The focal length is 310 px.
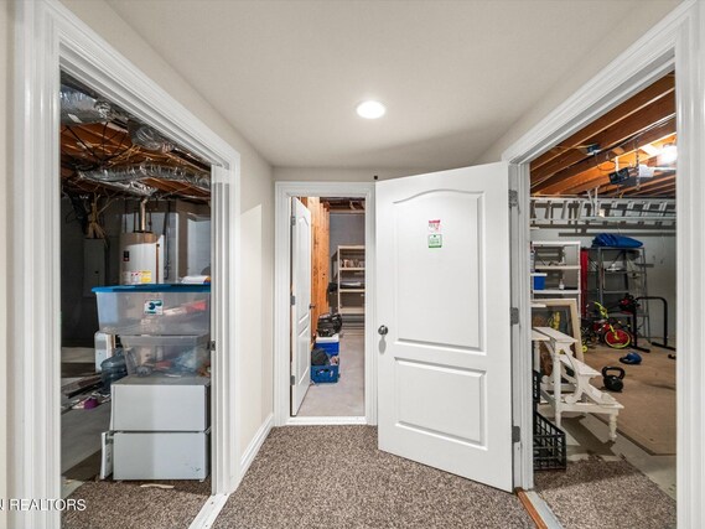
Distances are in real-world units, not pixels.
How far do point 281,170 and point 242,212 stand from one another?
83cm

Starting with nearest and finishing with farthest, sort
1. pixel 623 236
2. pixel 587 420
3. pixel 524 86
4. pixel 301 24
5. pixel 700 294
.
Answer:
pixel 700 294, pixel 301 24, pixel 524 86, pixel 587 420, pixel 623 236

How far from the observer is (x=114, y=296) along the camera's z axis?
7.06ft

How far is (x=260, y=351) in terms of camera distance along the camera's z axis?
2.49 meters

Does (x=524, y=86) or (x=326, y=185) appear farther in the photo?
(x=326, y=185)

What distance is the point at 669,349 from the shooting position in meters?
4.87

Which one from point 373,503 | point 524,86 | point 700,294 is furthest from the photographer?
point 373,503

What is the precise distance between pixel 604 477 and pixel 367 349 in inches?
73.6

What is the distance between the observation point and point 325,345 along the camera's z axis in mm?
3939

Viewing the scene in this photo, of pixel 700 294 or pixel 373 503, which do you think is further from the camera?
pixel 373 503

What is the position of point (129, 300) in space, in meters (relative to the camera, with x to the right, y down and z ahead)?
(-1.49, 0.24, 2.15)

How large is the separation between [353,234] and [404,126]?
4840 millimetres

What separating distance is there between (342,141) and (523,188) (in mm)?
1254

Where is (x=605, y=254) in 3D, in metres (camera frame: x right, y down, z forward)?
(4.94, -0.20, 5.69)

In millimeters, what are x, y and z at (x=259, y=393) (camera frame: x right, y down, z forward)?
(-722, 1015, 2461)

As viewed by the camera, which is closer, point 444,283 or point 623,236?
point 444,283

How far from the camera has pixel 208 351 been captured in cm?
225

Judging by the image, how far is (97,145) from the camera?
2.76m

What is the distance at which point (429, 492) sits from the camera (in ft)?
6.15

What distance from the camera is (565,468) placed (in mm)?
2065

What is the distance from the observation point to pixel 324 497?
73.6 inches

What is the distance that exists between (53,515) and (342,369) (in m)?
3.50

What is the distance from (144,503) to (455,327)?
85.6 inches
